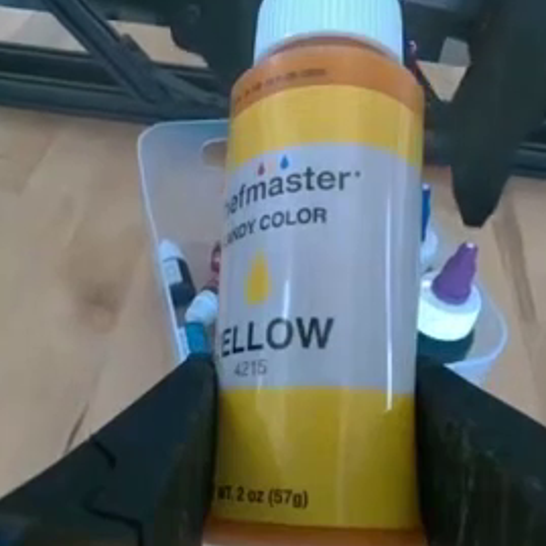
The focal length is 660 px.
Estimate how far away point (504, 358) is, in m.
0.377
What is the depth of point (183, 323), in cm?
34.6
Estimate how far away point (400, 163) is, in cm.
9.8
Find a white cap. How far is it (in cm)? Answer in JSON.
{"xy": [329, 3], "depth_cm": 10.5}
